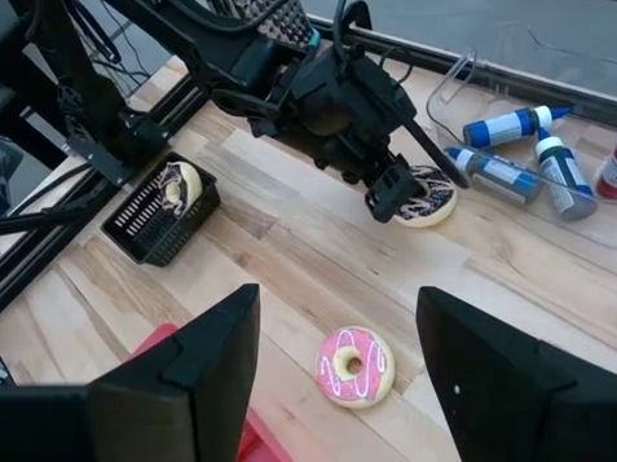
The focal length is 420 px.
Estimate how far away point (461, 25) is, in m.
1.952
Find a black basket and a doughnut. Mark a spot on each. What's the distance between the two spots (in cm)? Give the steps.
Black basket: at (146, 231), depth ≈ 62.5 cm
Doughnut: at (356, 386), depth ≈ 41.7 cm
Offset in the image plane ≈ 32.4 cm
Depth offset = 62.5 - 41.7 = 20.8 cm
Straight-line distance = √(offset in the image plane² + depth offset²) = √(32.4² + 20.8²) = 38.5 cm
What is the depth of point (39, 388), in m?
0.036
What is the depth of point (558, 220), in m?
0.461
